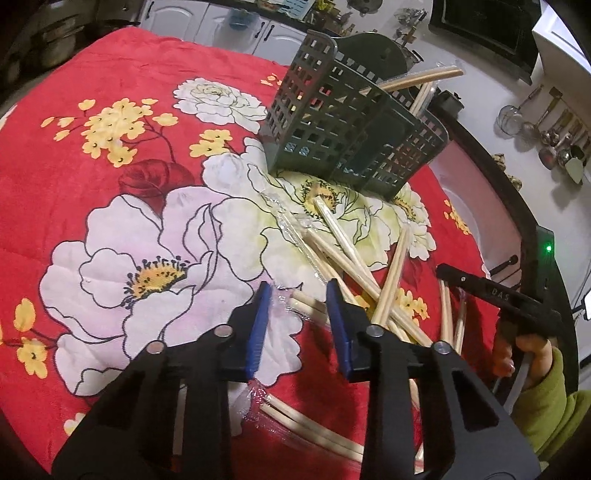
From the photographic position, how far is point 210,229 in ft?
0.41

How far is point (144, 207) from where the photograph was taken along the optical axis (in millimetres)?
111

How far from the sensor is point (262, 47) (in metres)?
1.09

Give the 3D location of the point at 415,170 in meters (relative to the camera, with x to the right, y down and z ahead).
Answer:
(0.145, -0.077, 0.239)

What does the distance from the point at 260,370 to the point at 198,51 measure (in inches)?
19.11

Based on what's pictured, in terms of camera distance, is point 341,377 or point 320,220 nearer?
point 341,377

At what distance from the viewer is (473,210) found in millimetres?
440

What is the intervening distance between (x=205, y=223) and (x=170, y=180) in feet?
0.14

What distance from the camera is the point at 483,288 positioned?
16.8 centimetres

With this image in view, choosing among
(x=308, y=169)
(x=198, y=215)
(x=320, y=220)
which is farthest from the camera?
(x=308, y=169)

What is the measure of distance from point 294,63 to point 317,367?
0.23 m

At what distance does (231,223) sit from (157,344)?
0.278 feet

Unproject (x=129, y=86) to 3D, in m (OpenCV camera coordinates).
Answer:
(-0.182, -0.164, 0.158)

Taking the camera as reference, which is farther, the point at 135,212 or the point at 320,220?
the point at 320,220

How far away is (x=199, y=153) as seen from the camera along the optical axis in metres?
0.15

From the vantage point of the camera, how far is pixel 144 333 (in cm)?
7.8

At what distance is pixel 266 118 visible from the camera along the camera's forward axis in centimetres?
20.7
